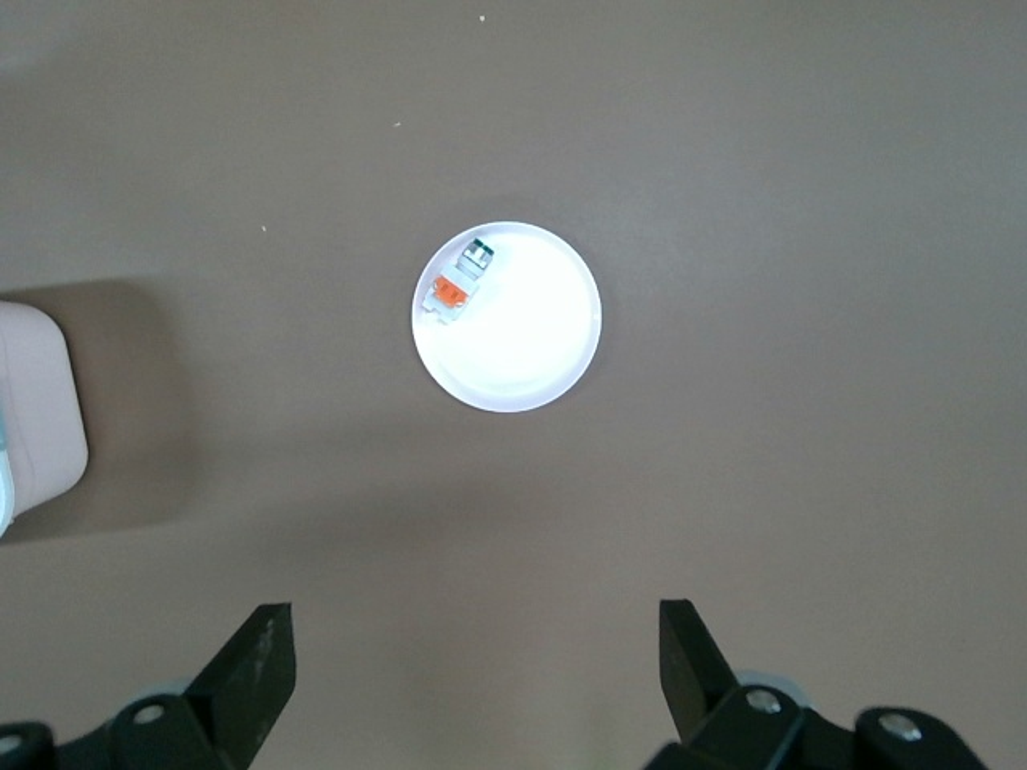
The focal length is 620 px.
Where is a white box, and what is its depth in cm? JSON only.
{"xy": [44, 453], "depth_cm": 56.3}
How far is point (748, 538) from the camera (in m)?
0.64
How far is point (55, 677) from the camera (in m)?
0.67
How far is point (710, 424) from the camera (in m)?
0.63
